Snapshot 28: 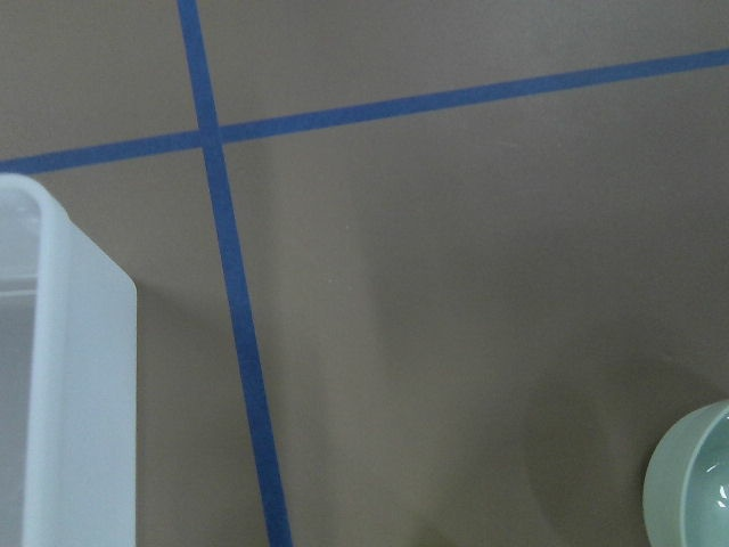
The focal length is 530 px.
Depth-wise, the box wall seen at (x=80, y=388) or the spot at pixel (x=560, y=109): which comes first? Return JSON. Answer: {"result": "box wall seen at (x=80, y=388)"}
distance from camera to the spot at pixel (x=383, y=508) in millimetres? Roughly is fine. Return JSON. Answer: {"result_mm": 239}
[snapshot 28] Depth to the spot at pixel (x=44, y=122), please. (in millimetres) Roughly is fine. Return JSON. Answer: {"result_mm": 265}
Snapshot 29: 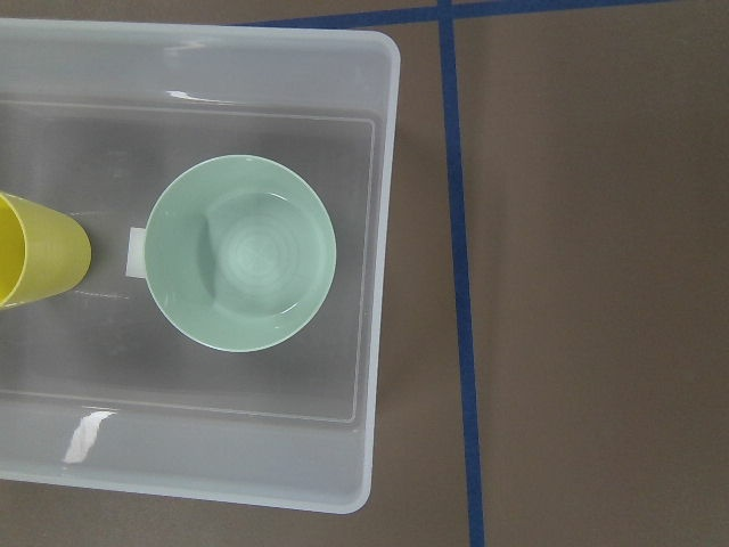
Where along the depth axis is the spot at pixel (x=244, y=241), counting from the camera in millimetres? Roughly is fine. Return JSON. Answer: {"result_mm": 368}
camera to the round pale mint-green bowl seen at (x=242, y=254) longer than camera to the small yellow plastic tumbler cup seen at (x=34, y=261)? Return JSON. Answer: {"result": true}
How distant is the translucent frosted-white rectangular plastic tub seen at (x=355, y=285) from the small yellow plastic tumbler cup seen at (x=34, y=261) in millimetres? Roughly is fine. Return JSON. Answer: {"result_mm": 195}
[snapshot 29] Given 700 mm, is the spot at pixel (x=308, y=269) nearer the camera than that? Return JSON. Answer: {"result": true}
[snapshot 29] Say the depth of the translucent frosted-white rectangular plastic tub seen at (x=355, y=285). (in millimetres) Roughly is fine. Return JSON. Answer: {"result_mm": 365}
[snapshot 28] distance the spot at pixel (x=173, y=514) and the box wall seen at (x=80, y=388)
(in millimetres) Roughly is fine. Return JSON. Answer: {"result_mm": 91}
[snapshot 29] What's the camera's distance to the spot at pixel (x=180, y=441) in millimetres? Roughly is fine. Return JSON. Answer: {"result_mm": 341}
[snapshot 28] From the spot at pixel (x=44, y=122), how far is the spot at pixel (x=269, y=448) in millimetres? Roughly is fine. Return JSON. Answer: {"result_mm": 196}
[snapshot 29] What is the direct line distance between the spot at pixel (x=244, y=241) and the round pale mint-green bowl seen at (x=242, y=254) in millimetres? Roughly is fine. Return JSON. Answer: {"result_mm": 10}
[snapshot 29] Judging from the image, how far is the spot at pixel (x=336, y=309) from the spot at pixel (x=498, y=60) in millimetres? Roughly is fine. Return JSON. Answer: {"result_mm": 201}
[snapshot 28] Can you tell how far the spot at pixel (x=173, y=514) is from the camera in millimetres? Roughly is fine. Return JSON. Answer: {"result_mm": 231}
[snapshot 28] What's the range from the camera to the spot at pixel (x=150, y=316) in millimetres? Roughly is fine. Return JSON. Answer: {"result_mm": 249}
